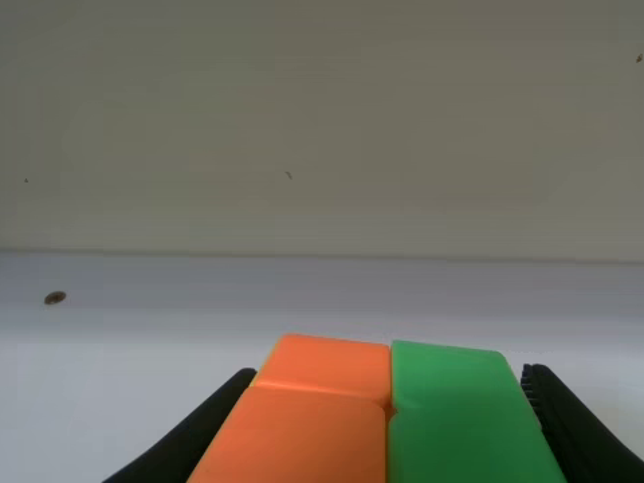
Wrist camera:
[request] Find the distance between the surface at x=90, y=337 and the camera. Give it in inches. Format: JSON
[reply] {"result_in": 7.8}
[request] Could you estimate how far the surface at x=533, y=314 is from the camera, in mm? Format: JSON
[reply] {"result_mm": 206}
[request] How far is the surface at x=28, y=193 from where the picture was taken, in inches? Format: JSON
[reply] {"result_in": 9.3}
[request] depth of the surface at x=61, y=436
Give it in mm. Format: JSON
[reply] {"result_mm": 153}
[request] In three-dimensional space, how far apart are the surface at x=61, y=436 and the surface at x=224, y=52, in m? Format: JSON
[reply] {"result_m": 0.161}
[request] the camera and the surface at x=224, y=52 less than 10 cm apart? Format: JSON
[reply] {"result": false}
